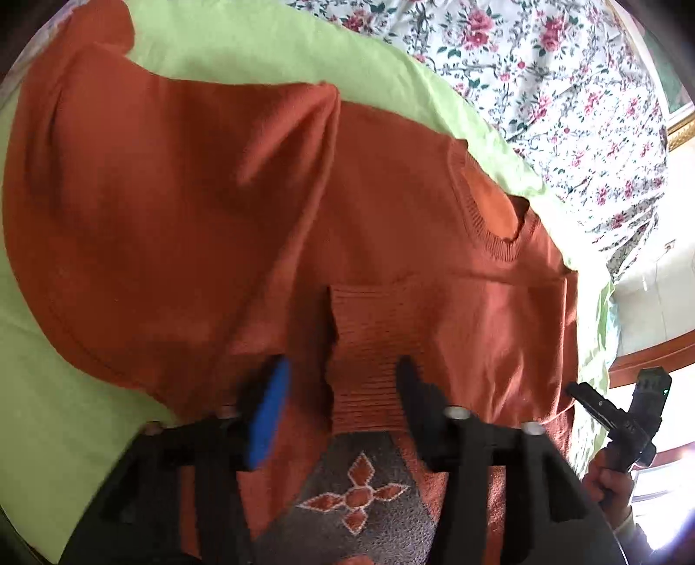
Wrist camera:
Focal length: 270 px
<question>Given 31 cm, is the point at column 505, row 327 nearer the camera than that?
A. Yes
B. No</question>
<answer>A.</answer>
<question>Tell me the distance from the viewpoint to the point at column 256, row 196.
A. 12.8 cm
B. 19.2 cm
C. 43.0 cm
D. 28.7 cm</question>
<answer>A.</answer>
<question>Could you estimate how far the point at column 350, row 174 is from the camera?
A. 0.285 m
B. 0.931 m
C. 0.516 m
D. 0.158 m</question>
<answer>D.</answer>
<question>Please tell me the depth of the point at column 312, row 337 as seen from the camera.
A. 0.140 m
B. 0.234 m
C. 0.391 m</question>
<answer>A.</answer>
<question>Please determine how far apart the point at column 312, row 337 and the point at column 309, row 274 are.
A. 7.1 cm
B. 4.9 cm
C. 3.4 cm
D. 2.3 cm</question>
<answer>C.</answer>
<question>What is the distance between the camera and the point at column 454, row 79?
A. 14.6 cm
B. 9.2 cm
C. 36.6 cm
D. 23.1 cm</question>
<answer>D.</answer>
